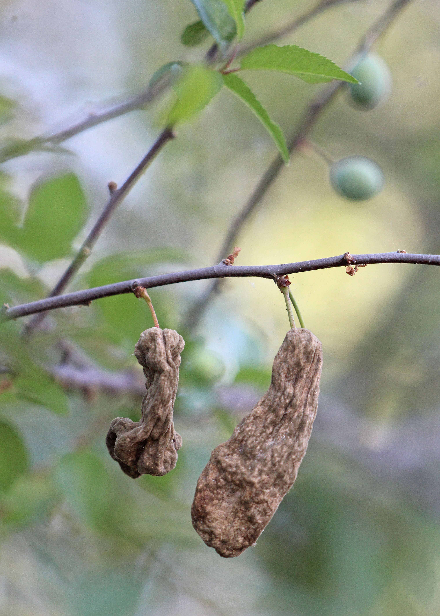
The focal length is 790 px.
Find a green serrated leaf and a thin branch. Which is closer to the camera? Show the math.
Green serrated leaf: at (295, 64), depth ≈ 15.9 cm
Thin branch: at (104, 220), depth ≈ 18.9 cm
Comparison: 15.9 < 18.9
Closer to the camera: green serrated leaf
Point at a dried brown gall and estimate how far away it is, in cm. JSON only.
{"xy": [261, 452], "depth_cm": 15.1}
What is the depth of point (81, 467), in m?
0.224
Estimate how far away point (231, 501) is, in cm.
15.1
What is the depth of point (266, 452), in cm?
15.1
